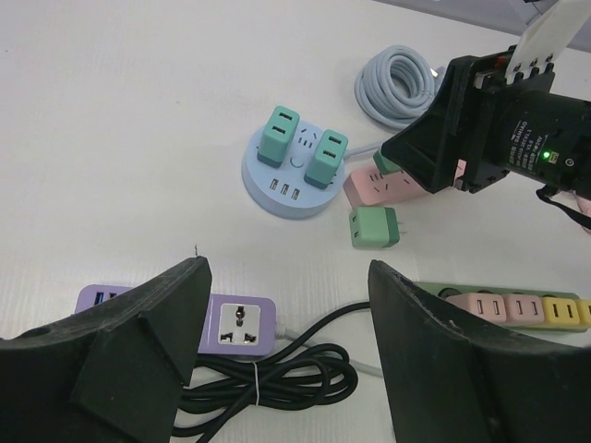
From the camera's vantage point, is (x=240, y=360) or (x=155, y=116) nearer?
(x=240, y=360)

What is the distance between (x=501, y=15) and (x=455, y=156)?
54.7cm

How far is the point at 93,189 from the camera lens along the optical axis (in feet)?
1.119

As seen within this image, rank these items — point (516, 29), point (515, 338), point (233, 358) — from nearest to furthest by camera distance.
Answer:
point (515, 338), point (233, 358), point (516, 29)

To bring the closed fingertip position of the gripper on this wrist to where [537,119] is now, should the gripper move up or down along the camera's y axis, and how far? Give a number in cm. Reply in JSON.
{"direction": "up", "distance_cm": 8.3}

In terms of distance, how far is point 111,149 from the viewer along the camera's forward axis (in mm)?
360

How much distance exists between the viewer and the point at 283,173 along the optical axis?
37.0cm

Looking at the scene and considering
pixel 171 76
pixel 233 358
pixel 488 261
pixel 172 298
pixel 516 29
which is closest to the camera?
pixel 172 298

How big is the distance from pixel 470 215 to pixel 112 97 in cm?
44.1

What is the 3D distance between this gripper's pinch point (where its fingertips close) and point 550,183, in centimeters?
19.1

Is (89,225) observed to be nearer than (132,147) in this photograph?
Yes

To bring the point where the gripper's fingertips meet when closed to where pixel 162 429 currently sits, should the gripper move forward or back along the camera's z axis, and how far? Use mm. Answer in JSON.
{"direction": "back", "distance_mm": 51}

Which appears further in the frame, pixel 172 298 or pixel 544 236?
pixel 544 236

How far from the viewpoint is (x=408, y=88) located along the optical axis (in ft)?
1.659

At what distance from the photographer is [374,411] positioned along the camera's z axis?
1.109 ft

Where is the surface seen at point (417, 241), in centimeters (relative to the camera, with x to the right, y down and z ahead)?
(13.8, 1.9, 42.0)

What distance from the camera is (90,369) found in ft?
0.213

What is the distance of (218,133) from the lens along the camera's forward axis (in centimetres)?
39.9

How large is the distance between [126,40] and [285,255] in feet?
1.012

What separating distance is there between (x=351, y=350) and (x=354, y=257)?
9.5 cm

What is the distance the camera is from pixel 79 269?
0.314 meters

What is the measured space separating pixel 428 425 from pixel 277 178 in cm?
30.6

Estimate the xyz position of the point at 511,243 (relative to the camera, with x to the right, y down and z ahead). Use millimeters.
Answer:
(271, 23, 459)

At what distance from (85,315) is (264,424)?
27.0 centimetres

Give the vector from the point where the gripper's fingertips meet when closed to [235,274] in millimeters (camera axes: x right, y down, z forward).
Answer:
(-57, 32, 200)

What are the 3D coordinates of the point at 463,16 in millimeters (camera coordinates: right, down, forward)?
(286, -365, 624)

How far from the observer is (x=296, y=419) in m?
0.317
